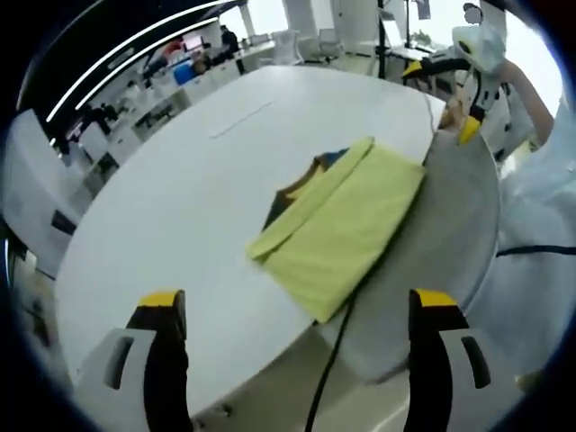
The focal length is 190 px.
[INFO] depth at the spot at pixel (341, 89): 0.63 m
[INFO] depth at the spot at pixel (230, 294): 0.28 m
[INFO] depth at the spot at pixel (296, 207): 0.34 m
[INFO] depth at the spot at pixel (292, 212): 0.34 m
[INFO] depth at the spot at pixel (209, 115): 0.71 m
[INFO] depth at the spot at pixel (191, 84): 1.67 m
